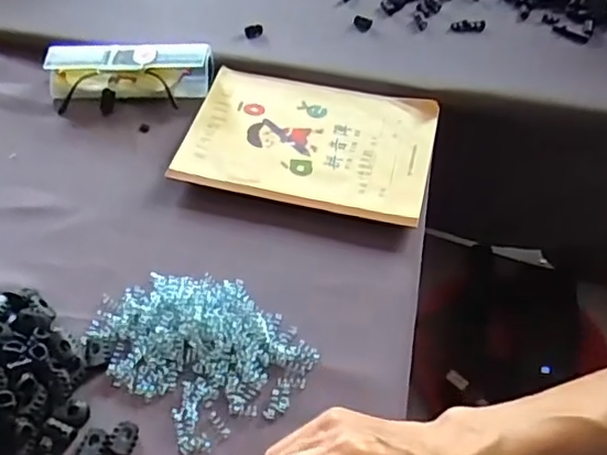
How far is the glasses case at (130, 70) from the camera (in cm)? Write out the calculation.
Edges: (43, 69), (213, 67)
Physical span ≈ 15.8 cm
Span in pixels = √((213 - 43)² + (69 - 67)²) = 170 px
Focal length ≈ 640 px
Distance = focal length · physical span / span in pixels = 640 · 15.8 / 170 = 59.5 cm
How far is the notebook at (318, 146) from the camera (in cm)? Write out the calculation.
Edges: (192, 120), (431, 167)
Physical span ≈ 21.1 cm
Span in pixels = √((431 - 192)² + (167 - 120)²) = 244 px
Distance = focal length · physical span / span in pixels = 640 · 21.1 / 244 = 55.3 cm
